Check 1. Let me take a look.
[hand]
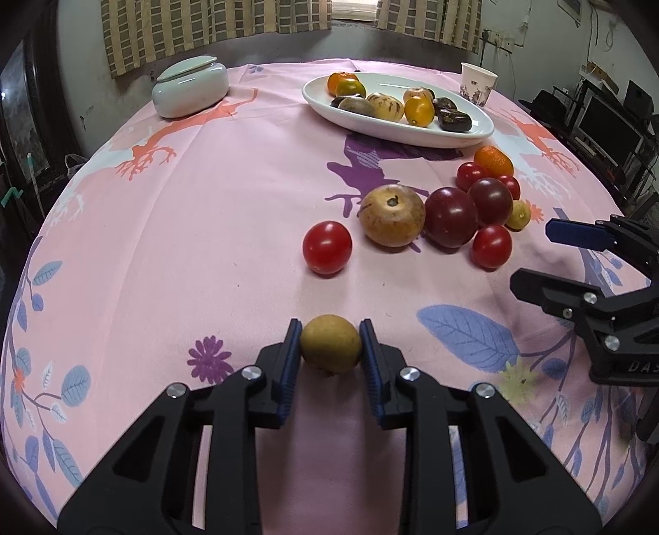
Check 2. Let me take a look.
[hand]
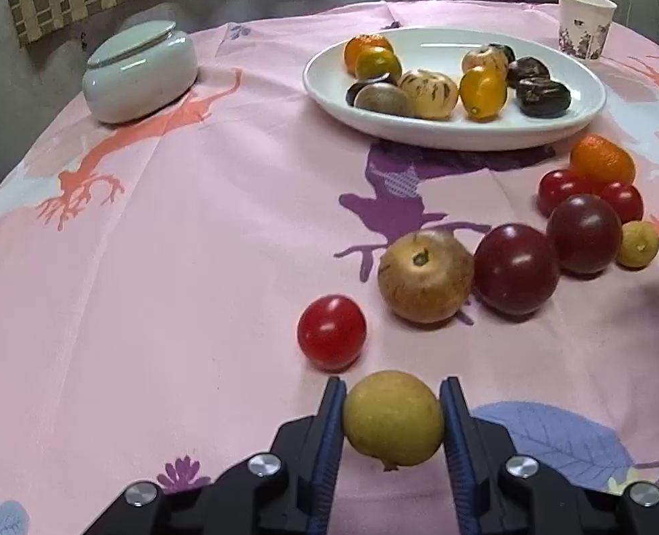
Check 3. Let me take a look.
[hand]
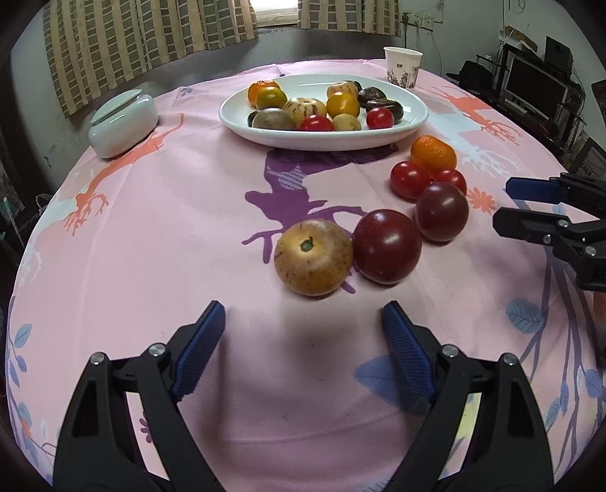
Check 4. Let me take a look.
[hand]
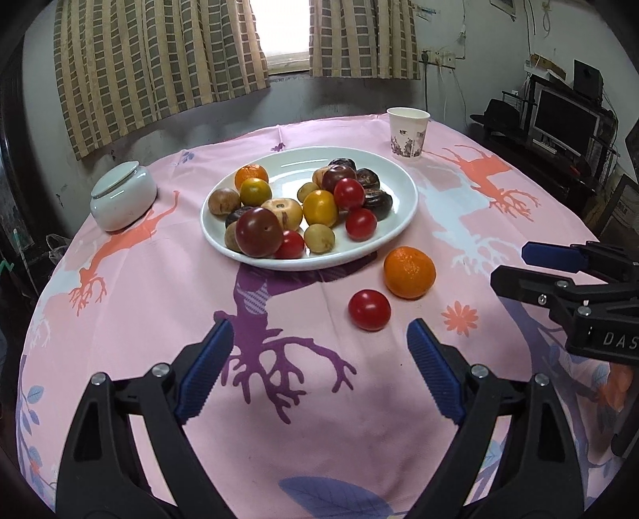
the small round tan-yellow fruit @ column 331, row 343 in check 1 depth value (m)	0.10
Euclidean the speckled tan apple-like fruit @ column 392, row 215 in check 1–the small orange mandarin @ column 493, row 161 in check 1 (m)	0.15
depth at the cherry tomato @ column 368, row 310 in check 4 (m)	0.17
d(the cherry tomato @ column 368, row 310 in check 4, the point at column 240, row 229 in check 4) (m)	0.11
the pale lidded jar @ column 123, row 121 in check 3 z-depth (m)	0.24
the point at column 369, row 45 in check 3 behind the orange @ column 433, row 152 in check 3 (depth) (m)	0.60
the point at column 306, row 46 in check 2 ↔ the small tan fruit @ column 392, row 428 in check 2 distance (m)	0.45
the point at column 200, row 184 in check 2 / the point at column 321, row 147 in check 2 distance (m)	0.09
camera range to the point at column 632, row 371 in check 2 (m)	0.14
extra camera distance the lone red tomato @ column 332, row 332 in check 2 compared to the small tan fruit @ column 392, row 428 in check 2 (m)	0.06
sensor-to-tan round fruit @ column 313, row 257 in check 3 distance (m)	0.11
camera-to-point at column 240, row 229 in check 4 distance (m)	0.18
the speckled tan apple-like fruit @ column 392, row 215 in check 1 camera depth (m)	0.14
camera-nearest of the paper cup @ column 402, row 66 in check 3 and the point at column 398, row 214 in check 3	point at column 398, row 214 in check 3
